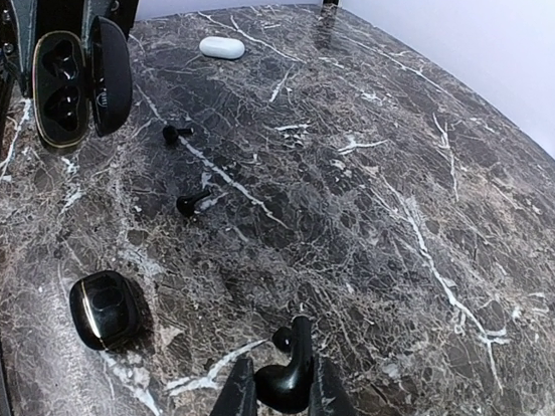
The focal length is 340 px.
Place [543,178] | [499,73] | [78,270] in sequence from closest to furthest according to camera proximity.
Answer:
1. [78,270]
2. [543,178]
3. [499,73]

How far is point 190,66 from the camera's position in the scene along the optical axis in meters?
0.438

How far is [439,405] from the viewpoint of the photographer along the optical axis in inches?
7.56

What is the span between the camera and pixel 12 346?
179 mm

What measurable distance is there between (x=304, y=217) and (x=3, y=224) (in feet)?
0.886

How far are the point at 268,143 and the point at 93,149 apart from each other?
182mm

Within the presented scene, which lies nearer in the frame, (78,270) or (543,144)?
(78,270)

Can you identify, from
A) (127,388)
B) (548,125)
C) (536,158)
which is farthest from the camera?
(548,125)

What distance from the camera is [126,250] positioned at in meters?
0.245

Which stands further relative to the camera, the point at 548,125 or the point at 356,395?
the point at 548,125

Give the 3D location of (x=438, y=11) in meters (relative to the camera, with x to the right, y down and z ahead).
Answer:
(0.313, -0.379, 0.542)

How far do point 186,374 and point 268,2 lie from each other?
0.791 m

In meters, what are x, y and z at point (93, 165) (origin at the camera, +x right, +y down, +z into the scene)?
(-0.178, -0.040, 0.298)

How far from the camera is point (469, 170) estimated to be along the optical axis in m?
0.362

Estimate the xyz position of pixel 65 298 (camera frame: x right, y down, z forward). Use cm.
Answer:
(-15.2, 6.6, 21.1)

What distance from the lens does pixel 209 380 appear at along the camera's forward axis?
19.3 cm

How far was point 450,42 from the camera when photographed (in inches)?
21.65

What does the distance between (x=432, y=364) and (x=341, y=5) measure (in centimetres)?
83.5

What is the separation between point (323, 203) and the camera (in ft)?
0.985

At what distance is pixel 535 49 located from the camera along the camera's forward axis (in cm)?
41.0

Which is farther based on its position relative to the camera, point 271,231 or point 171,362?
point 271,231

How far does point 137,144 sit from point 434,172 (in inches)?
12.44

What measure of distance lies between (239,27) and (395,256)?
0.489 m
